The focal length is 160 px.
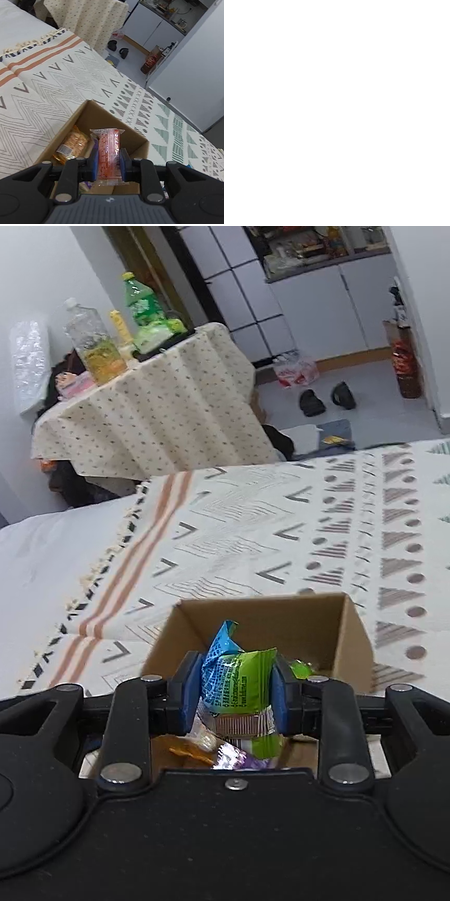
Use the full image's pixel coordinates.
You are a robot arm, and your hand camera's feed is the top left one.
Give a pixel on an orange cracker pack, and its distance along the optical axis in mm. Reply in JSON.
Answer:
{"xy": [71, 144], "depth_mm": 286}

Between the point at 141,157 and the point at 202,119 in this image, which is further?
the point at 202,119

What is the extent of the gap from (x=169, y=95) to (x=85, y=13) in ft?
4.175

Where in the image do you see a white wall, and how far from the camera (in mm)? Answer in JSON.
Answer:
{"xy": [206, 62], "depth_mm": 1282}

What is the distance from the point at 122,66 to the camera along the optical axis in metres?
1.796

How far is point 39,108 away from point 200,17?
10.247 ft

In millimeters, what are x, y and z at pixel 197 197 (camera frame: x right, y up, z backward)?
(38, -37, -53)

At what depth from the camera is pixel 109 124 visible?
0.314 meters

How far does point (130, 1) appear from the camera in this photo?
2.488m

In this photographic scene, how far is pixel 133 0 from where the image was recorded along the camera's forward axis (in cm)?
246.5

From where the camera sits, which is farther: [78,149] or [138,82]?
[138,82]

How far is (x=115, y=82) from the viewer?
1.992ft

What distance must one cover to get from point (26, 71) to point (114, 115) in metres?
0.299

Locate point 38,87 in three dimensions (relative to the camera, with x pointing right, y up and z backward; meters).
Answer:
(-0.198, 0.068, -0.386)

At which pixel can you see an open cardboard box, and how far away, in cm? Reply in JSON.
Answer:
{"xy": [88, 111], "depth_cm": 31.1}

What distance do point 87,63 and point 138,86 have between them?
24.1 centimetres

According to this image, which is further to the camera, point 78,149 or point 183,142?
point 183,142

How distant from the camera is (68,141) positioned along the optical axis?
288 mm

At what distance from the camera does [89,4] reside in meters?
0.624

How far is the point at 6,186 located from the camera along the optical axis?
0.184 ft
